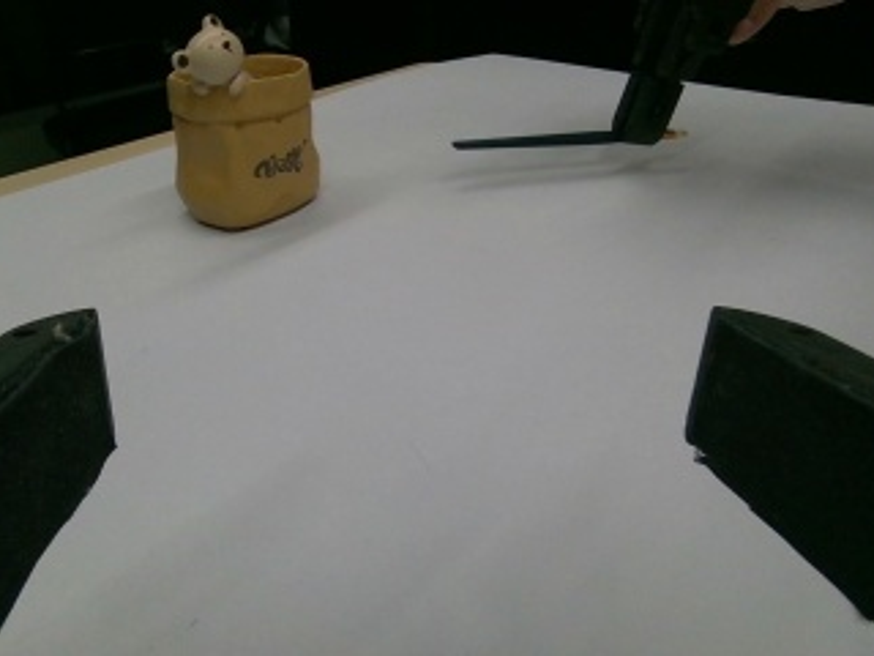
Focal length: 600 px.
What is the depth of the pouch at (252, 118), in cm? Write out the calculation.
Actual span ≈ 7.3 cm
Opposite edges: (172, 126), (308, 114)
Span in the image = √((308 - 172)² + (126 - 114)²) = 137 px
Depth = focal length × actual span / span in the image = 600 × 7.3 / 137 = 32.0 cm
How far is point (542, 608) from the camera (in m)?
0.151
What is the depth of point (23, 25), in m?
1.471
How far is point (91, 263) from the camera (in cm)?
31.0
